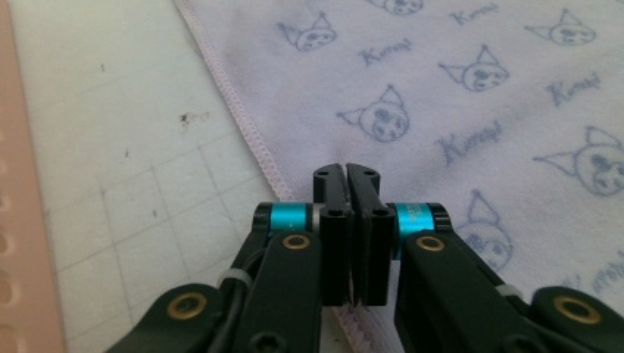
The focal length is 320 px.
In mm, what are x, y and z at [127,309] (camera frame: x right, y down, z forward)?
(-59, 43, 101)

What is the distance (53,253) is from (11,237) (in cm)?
1.6

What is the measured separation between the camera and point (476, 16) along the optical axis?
0.166 m

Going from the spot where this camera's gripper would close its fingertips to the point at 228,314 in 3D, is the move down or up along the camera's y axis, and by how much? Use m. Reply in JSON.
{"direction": "down", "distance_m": 0.017}

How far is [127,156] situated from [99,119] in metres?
0.027

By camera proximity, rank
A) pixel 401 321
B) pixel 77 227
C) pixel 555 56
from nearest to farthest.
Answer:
pixel 401 321, pixel 77 227, pixel 555 56

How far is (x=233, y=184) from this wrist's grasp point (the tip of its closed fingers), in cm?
4.1

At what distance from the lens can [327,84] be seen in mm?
146

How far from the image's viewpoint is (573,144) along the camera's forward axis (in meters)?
0.127

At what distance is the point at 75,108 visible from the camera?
5.64 inches

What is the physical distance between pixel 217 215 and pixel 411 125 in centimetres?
8.6

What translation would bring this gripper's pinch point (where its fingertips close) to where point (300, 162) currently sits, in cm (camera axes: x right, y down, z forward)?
(-1.4, -1.3, 1.3)

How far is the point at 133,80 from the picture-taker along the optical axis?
0.495ft

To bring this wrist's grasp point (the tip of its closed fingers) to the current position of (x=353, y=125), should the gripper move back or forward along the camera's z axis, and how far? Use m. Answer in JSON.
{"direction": "forward", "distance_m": 0.021}

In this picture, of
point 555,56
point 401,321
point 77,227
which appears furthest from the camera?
point 555,56

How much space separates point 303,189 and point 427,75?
8.5 cm

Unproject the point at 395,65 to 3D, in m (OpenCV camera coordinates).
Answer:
(0.039, -0.053, 0.151)

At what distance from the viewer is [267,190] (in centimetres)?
12.1

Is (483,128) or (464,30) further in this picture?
(464,30)

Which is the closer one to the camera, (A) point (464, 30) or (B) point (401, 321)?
(B) point (401, 321)

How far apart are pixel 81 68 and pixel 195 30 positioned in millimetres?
58

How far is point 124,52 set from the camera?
16.0 cm

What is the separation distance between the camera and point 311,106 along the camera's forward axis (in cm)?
14.0

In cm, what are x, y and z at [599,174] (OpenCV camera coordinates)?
(10.9, -0.1, 12.0)

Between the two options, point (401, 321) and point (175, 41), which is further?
point (175, 41)

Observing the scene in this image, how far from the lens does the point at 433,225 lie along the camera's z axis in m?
0.080

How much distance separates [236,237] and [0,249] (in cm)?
6.7
